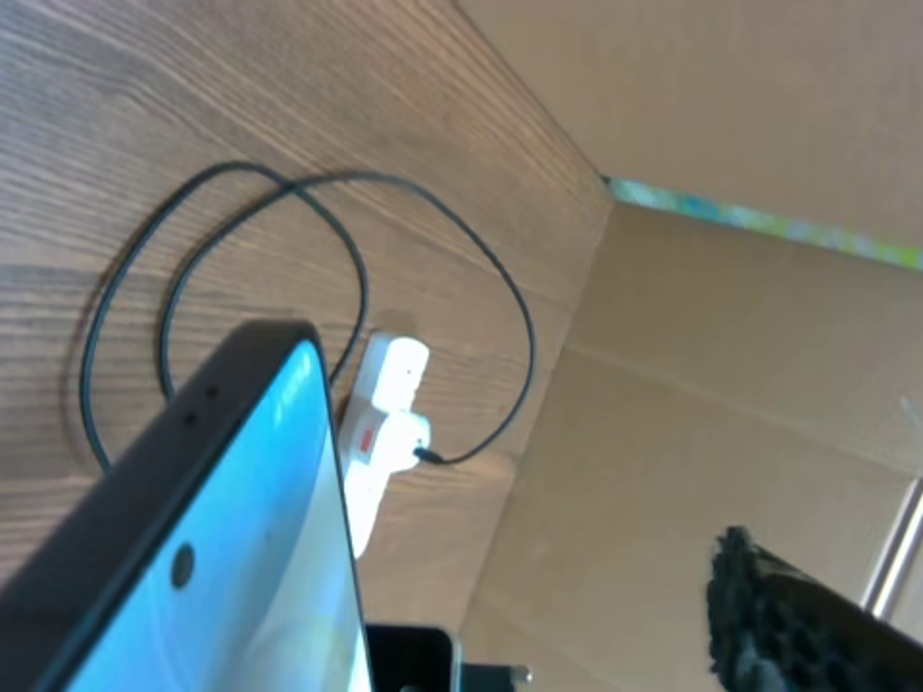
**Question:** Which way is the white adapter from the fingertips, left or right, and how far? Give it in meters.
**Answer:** left: 0.067

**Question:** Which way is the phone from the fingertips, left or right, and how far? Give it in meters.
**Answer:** left: 0.022

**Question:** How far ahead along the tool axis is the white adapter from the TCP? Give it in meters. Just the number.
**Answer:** 0.341

